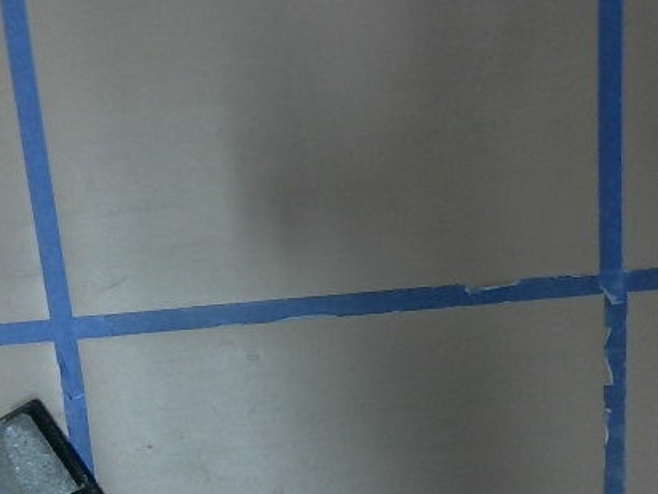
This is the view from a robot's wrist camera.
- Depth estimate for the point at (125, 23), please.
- 29.5 centimetres from the camera.
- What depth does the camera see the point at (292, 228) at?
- Estimated at 31.5 centimetres.
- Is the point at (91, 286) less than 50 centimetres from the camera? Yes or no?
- yes
